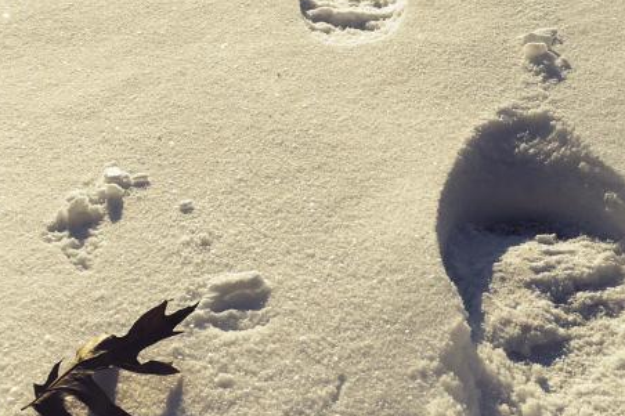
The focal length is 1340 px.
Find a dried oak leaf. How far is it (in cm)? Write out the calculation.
Position in the image: (105, 361)
Edges: (39, 415), (195, 306)
Span in the image = sqrt((195 - 39)^2 + (415 - 306)^2) = 190 px
True span: about 10.8 cm
Distance from the camera = focal length * true span / span in the image = 1340 * 10.8 / 190 = 76.2 cm
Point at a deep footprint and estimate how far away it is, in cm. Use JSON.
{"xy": [559, 317], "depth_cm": 84.4}
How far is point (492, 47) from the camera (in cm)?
100.7
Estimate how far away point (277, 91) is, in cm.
97.0
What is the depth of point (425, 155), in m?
0.91
